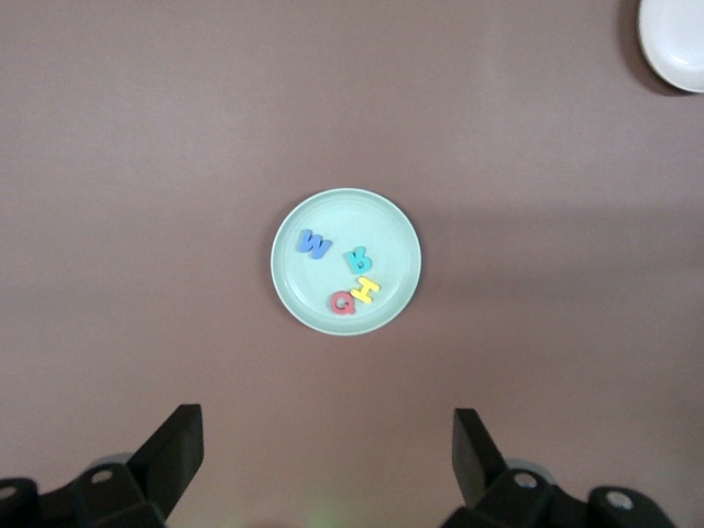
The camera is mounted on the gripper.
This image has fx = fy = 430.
Prompt: How far is pixel column 230, row 187 located from pixel column 484, row 332 in millimeters?
Response: 411

Prompt: Give me the range from the camera to pixel column 484, row 332. [millimeters]
Response: 626

Prompt: What depth does the camera see pixel column 230, row 187 at in millimeters?
Response: 554

Prompt: Guess how far pixel column 573, row 32 is from the lens. [millimeters]
Response: 544

Prompt: Guess how far pixel column 56, row 293 is from the lens. [millimeters]
Response: 566

Prompt: Pixel column 266, row 260 is how far from the camera in millimeters?
Response: 578

